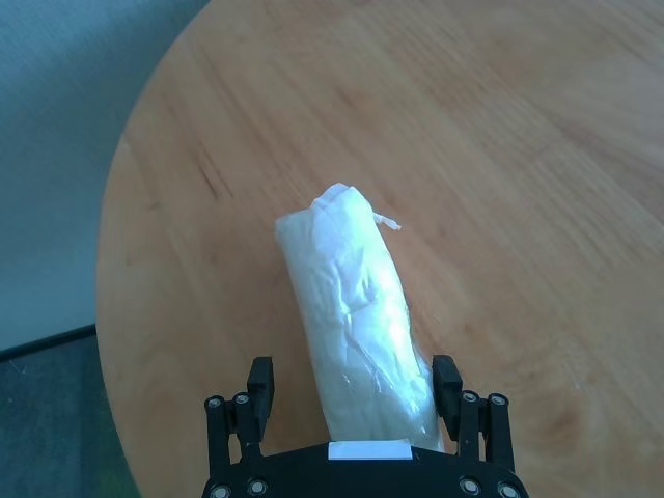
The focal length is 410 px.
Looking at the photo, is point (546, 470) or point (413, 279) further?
point (413, 279)

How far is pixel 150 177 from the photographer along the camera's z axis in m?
0.251

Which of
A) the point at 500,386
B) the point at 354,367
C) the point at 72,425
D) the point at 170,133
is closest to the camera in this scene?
the point at 354,367

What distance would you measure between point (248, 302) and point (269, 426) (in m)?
0.062

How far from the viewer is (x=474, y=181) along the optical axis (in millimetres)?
228

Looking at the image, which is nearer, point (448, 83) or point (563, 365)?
point (563, 365)

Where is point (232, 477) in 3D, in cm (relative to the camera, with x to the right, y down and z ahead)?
(-2.3, 5.4, 9.7)

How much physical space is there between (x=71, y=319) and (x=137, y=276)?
2.743 ft

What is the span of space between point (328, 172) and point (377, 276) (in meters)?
0.097

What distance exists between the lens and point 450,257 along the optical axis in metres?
0.211

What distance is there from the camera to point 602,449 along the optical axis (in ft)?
0.557

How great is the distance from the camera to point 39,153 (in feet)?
1.603

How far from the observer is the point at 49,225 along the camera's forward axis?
1.995 feet

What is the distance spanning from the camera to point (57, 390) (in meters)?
0.952

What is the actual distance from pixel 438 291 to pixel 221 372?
4.51 inches

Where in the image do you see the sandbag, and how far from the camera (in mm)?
(355, 324), 155 mm

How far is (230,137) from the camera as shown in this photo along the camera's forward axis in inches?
10.14

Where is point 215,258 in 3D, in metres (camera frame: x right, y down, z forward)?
(-0.062, 0.003, 0.224)
